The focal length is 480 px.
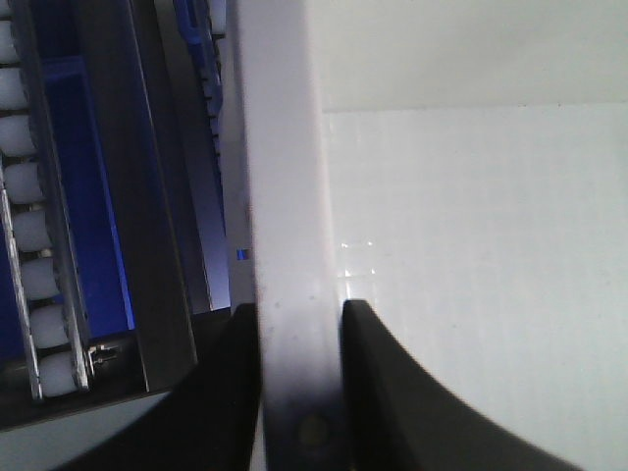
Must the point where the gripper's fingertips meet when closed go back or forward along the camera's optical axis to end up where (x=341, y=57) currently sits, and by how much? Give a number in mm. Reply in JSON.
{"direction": "forward", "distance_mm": 107}

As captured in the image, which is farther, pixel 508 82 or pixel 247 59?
pixel 508 82

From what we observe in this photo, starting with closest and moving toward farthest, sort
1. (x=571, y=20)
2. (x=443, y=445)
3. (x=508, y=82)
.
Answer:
(x=443, y=445)
(x=571, y=20)
(x=508, y=82)

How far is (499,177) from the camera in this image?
0.335 m

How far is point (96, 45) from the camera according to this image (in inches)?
14.28

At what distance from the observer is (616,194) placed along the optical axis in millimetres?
351

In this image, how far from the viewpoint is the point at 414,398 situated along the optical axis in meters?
0.078

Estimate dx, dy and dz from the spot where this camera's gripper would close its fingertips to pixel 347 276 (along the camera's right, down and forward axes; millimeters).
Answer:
(29, 10, 192)

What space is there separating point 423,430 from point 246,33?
0.081 m

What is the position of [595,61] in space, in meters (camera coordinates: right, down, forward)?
(0.168, -0.087, 0.279)

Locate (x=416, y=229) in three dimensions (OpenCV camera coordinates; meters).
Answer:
(0.076, 0.010, 0.321)

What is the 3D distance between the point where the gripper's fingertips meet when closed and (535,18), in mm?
187

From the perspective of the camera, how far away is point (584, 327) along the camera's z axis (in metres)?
0.328

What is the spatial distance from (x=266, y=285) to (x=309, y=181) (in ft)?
0.073

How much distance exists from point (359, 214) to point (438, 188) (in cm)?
5.7

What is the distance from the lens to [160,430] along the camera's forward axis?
2.66 inches

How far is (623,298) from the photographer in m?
0.337

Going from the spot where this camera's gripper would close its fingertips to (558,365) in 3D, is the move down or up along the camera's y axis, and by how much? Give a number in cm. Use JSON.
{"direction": "down", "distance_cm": 7.0}

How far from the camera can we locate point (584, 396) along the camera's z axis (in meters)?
0.320

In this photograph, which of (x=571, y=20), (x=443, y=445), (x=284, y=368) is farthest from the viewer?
(x=571, y=20)

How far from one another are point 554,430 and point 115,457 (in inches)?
13.17

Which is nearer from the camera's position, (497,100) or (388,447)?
(388,447)

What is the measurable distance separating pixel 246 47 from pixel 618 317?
34.3 cm

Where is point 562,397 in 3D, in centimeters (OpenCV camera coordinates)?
(17.0, 12.0, 31.8)

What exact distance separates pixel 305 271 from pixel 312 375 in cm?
1.9

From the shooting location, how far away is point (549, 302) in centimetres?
32.7

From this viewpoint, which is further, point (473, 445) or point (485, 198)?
point (485, 198)
